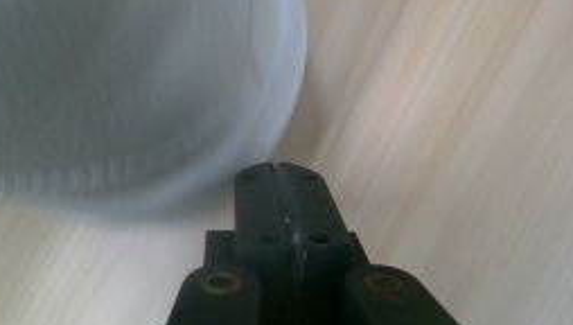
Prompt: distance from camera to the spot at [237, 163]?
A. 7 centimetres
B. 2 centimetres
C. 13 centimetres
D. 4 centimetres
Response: C

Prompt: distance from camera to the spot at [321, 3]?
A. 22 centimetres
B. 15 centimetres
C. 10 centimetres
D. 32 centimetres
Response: B

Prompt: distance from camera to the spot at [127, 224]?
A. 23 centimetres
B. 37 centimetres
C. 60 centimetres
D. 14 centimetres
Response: D

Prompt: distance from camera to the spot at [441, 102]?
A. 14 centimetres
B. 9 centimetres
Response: A

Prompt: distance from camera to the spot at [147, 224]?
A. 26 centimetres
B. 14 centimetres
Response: B

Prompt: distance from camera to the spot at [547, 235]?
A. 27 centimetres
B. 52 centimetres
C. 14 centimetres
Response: C

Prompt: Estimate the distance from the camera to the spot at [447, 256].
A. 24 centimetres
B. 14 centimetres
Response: B

